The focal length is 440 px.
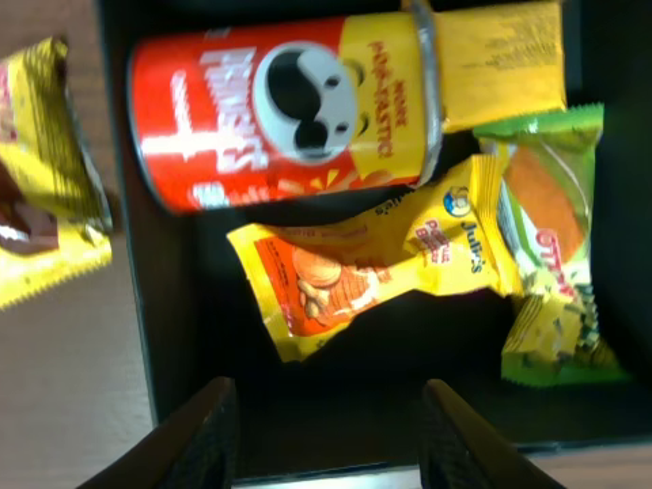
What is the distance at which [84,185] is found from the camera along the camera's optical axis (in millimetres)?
207

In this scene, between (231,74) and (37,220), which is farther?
(37,220)

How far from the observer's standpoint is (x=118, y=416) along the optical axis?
0.225 meters

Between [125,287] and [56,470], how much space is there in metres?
0.106

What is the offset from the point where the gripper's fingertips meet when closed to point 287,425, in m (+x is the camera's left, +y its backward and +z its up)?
(0.014, -0.081, -0.039)

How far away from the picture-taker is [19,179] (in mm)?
186

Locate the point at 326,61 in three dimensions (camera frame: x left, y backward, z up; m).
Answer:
(0.000, -0.141, 0.059)

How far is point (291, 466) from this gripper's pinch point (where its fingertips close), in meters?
0.070

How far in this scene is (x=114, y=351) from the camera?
0.222 metres

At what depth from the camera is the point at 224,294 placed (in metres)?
0.218

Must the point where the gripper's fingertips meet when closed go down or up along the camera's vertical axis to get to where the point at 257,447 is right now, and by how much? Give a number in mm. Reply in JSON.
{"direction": "down", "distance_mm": 42}

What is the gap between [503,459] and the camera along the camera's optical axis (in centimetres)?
6.1

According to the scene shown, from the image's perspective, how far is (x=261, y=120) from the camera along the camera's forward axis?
14.2 centimetres

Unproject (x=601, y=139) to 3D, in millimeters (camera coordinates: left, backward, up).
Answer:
(-124, -198, 48)

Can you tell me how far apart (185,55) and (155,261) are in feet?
0.230

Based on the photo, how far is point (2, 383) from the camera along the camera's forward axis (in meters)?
0.223

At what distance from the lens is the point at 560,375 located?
0.189 m

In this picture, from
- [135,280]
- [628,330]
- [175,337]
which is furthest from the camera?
[628,330]

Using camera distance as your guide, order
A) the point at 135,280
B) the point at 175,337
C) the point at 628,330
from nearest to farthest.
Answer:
the point at 135,280, the point at 175,337, the point at 628,330

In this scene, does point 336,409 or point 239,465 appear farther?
point 336,409

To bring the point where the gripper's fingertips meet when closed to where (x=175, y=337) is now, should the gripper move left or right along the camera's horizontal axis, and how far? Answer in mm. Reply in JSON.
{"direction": "left", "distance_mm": 56}

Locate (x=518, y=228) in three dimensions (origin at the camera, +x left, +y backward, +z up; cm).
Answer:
(-8.3, -19.1, 0.7)

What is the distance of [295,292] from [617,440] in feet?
0.416

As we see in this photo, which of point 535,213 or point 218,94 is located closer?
point 218,94

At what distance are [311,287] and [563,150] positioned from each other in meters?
0.122

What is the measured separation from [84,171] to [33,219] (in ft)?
0.114

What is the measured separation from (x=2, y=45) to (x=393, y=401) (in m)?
0.245
